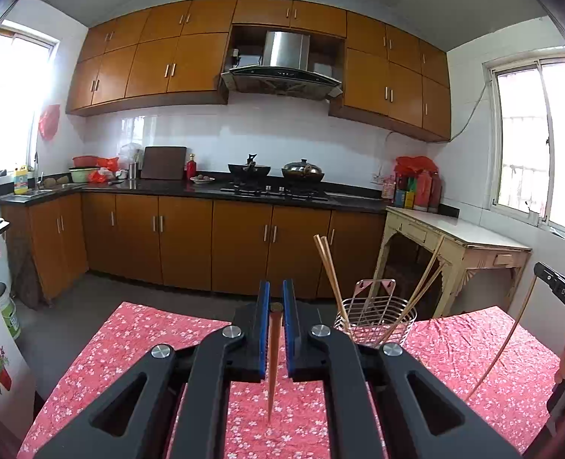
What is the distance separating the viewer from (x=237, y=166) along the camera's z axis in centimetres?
149.2

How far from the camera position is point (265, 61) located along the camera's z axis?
4.497 ft

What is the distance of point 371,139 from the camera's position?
6.173 ft

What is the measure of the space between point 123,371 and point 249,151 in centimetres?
179.9

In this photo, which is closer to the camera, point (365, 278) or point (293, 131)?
point (365, 278)

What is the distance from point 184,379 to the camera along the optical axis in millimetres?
63

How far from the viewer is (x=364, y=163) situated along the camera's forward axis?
6.341ft

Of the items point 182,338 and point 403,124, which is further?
point 403,124

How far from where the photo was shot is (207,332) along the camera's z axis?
0.414 metres

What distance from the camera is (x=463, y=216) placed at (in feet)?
4.811

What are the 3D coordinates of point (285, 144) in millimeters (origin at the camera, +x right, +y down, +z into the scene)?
(26, -711, 1836)

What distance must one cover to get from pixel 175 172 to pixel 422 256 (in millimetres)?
2092

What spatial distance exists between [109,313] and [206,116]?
66.33 inches

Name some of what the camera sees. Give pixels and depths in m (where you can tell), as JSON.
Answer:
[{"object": "table", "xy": [136, 344], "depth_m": 0.324}, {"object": "wire holder", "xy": [375, 322]}, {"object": "chopstick", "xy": [274, 363]}]

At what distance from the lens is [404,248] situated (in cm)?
152.8

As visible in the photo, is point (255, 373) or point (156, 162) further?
point (156, 162)

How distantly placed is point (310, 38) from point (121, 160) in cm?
191.9

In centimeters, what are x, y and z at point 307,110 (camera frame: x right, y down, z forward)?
(21.9, -100.9, 177.8)
